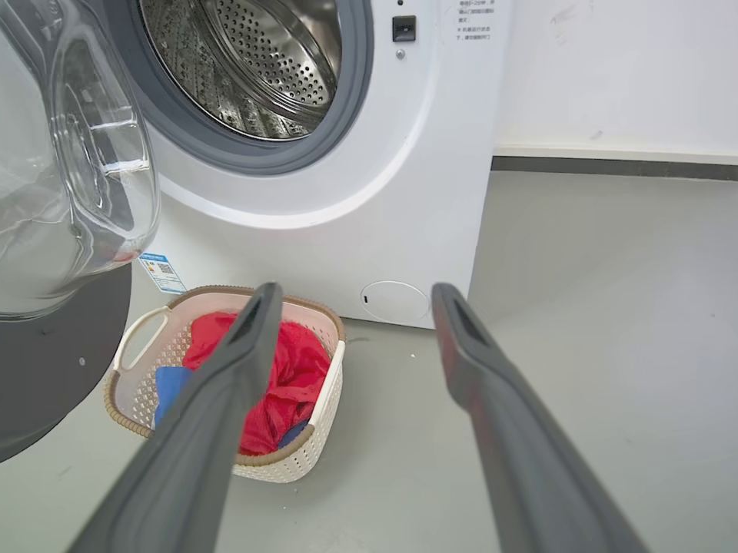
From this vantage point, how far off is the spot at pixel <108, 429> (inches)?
23.0 inches
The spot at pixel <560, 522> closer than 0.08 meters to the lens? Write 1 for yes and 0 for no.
1
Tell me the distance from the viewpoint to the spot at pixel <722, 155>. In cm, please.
91.5 centimeters
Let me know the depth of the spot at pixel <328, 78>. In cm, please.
75.9 centimeters
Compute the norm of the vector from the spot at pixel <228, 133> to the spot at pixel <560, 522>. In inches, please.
23.1 inches
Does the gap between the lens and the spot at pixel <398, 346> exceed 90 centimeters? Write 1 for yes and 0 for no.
0
